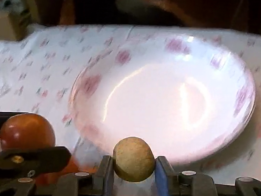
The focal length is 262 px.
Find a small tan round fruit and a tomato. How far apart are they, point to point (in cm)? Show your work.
Small tan round fruit: at (133, 159), depth ~ 13.5 cm
Tomato: at (27, 131), depth ~ 16.4 cm
Offset in the image plane ~ 7.2 cm
Depth offset = 16.4 - 13.5 = 2.9 cm
Total distance = sqrt(offset in the image plane**2 + depth offset**2) = sqrt(7.2**2 + 2.9**2) = 7.8 cm
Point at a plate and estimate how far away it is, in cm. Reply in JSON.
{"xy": [222, 61], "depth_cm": 27.9}
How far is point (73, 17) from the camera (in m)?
0.460
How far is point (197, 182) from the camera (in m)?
0.091
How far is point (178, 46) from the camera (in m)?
0.312
